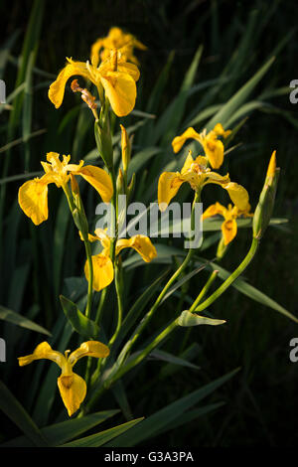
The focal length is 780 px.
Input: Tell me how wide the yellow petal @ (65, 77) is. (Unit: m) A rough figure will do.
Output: 0.03
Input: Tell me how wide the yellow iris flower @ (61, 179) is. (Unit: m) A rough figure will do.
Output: 0.08
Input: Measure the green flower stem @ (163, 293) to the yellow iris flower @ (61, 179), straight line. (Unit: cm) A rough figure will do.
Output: 15
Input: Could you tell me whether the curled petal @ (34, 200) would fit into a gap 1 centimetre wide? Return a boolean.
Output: False
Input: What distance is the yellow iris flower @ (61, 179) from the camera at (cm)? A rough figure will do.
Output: 72
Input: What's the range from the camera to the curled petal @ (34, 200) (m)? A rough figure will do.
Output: 0.70
